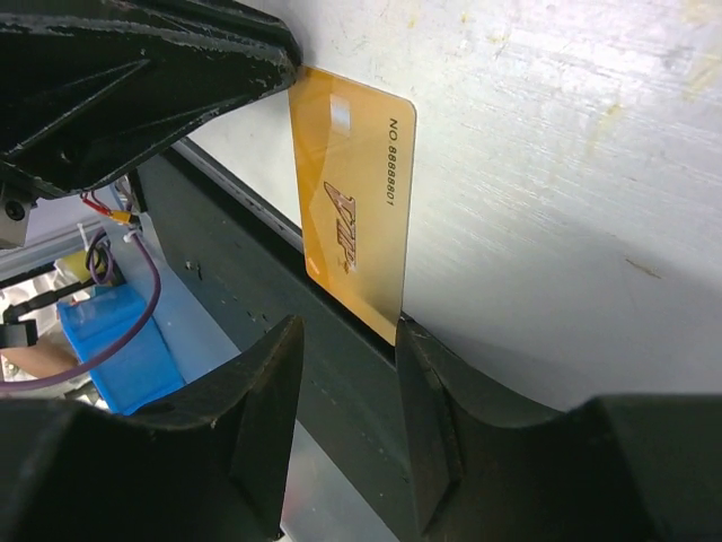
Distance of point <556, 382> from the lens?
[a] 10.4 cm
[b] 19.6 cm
a
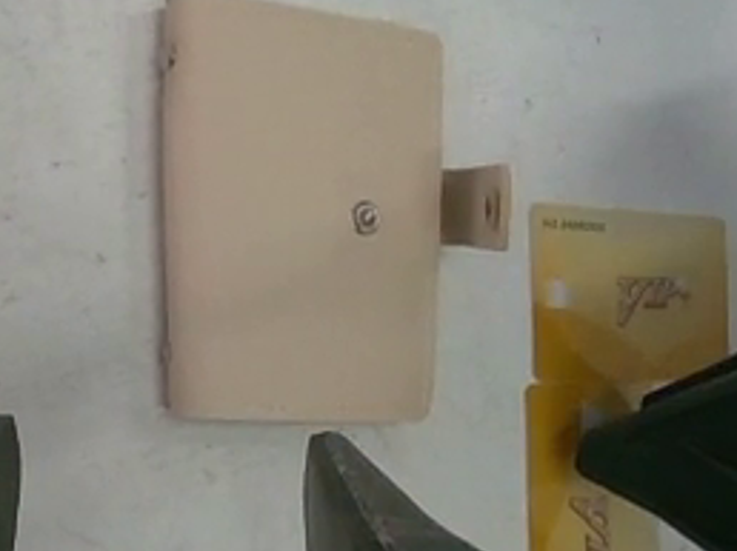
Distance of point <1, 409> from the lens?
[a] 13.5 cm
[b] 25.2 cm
b
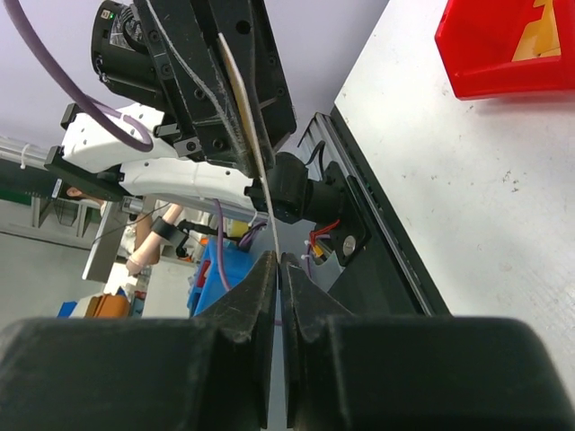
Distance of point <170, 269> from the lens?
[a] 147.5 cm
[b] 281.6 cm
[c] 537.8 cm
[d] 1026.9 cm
b
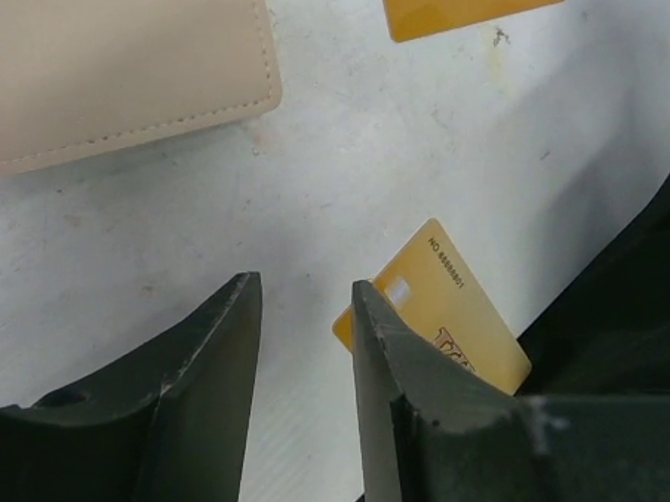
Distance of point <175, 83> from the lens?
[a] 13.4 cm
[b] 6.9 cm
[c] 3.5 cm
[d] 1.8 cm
a
